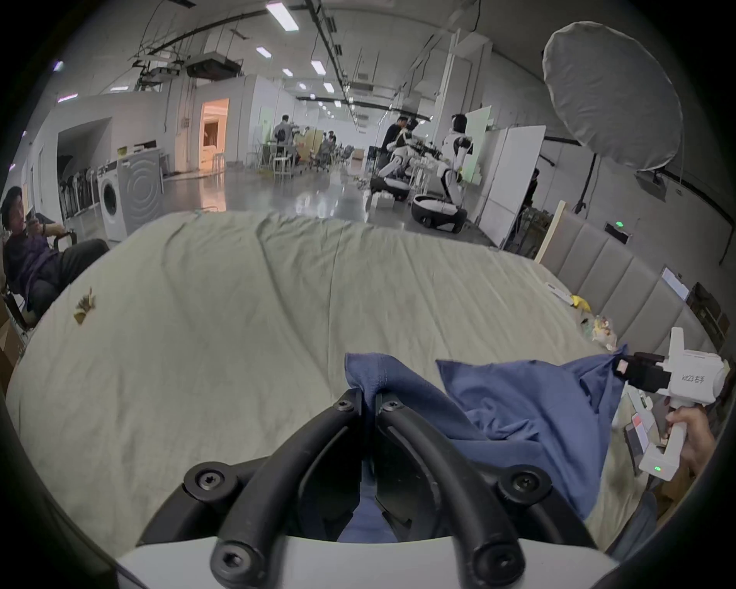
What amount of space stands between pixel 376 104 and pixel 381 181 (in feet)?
13.526

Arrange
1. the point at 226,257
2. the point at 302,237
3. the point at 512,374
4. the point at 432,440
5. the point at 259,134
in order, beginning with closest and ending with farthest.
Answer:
the point at 432,440 → the point at 512,374 → the point at 226,257 → the point at 302,237 → the point at 259,134

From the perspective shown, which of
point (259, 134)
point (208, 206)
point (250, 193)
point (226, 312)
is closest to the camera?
point (226, 312)

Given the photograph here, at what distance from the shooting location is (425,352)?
0.367 metres

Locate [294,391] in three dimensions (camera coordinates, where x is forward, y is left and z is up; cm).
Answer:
(26.6, 9.8, -12.9)

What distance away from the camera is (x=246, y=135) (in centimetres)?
451.1

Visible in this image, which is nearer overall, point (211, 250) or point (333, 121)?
point (211, 250)

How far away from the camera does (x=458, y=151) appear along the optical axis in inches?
83.02

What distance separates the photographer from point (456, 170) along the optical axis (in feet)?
7.335

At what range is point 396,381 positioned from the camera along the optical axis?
4.44 inches

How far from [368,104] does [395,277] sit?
7.060 metres

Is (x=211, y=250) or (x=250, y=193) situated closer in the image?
(x=211, y=250)

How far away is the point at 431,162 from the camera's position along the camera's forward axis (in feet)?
7.974

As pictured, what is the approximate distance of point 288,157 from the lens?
4.350 meters

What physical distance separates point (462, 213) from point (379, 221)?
1.092m

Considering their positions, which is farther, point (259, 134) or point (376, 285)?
point (259, 134)

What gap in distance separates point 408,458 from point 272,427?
0.229 meters

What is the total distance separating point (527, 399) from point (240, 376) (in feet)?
1.428

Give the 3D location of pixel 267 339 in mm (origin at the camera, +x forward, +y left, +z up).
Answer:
(324, 161, -72)

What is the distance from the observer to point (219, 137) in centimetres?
441.6

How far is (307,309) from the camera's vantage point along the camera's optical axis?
400mm

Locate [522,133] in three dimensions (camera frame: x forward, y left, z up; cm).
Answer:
(189.6, -202.4, 211.2)

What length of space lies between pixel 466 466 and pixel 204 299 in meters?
0.473
